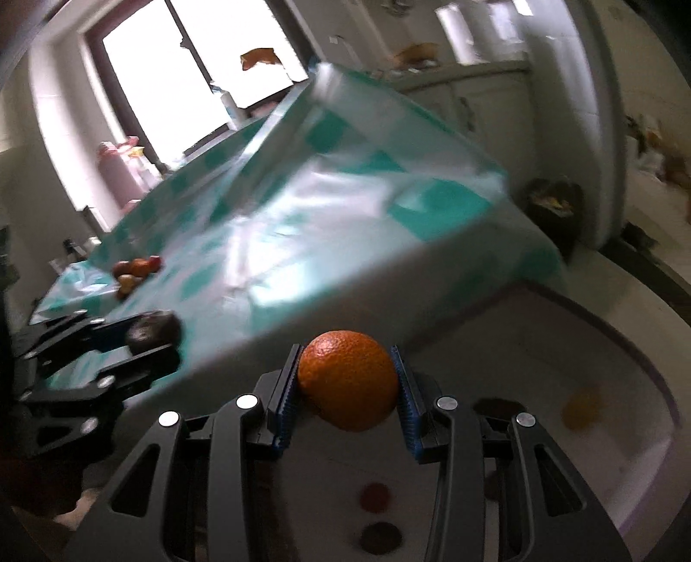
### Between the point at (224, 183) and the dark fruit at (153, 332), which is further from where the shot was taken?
the point at (224, 183)

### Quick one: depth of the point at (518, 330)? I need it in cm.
around 23.2 cm

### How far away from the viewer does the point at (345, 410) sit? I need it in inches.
around 3.4 in

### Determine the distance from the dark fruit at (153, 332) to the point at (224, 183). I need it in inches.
around 19.3 in

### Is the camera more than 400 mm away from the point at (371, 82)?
no

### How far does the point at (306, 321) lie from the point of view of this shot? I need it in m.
around 0.141 m

